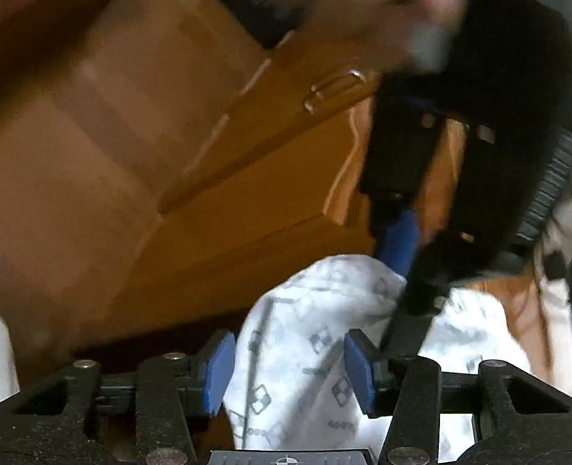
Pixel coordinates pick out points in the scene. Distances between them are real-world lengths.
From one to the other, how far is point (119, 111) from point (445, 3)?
112.6 centimetres

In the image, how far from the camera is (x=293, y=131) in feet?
2.130

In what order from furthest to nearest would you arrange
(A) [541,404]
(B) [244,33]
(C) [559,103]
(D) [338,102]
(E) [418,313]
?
(B) [244,33], (D) [338,102], (E) [418,313], (C) [559,103], (A) [541,404]

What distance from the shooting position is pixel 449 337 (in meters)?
0.169

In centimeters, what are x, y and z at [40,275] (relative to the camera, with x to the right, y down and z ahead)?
(-53.0, 9.1, 77.6)

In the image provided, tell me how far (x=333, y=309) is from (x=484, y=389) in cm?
9.1

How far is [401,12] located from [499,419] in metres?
0.112

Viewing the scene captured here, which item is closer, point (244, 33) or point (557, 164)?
point (557, 164)

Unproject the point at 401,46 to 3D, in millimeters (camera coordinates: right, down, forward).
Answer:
(37, -59, 118)

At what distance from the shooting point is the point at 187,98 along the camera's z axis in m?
1.275

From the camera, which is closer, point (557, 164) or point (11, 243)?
point (557, 164)

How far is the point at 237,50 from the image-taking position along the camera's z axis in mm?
1560

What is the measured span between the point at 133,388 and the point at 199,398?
0.016 metres

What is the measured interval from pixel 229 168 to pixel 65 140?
485 millimetres

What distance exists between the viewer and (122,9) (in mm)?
1189

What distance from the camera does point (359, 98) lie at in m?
0.551

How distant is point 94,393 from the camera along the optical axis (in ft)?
0.255

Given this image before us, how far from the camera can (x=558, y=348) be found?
34.1 centimetres

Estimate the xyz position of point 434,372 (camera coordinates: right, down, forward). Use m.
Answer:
(0.035, 0.033, 0.090)

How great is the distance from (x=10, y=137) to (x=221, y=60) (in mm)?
891

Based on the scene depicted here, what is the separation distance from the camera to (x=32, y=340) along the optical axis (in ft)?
2.344

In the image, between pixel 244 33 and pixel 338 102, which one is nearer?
pixel 338 102

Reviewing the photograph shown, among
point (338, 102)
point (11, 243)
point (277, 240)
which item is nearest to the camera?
point (277, 240)
